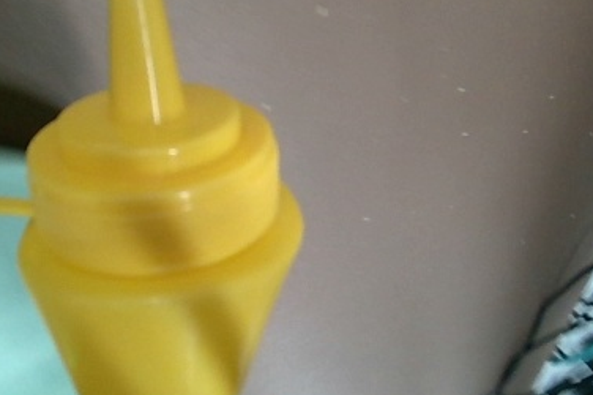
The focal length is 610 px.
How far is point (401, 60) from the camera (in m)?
0.29
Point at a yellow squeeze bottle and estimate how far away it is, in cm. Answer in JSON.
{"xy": [163, 236], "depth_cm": 9.6}
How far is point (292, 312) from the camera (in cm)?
39.7
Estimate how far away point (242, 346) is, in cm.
10.7
